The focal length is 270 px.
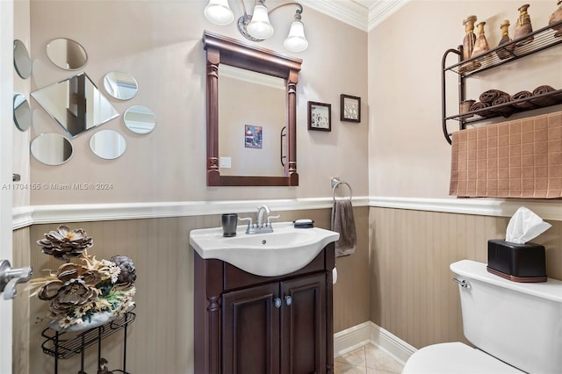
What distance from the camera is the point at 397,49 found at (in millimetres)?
1859

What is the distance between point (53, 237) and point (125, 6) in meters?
1.13

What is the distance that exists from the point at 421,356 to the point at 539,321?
0.47m

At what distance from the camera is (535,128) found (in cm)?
109

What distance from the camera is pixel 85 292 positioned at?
0.98m

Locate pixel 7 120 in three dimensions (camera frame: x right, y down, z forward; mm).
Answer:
(-695, -168, 675)

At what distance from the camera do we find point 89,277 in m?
1.02

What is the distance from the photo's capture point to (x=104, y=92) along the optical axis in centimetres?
127

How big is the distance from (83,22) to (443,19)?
1.92 meters

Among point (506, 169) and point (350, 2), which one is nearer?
point (506, 169)

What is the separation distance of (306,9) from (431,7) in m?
0.79

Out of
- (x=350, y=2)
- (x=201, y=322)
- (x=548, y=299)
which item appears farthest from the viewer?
(x=350, y=2)

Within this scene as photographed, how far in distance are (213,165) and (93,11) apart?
90cm

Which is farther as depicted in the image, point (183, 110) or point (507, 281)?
point (183, 110)

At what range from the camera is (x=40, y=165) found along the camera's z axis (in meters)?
1.15

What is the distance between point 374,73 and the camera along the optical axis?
6.68 feet

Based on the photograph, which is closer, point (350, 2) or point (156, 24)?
point (156, 24)

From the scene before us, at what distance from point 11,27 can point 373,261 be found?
220 cm

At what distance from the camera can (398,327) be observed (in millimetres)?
1861

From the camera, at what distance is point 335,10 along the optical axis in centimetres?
192

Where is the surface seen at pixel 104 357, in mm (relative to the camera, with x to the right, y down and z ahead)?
(-838, 809, 1259)

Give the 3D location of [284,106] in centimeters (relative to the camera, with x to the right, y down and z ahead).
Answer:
(2, -53, 175)

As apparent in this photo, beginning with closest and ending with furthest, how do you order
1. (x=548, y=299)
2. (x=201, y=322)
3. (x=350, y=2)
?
(x=548, y=299) → (x=201, y=322) → (x=350, y=2)
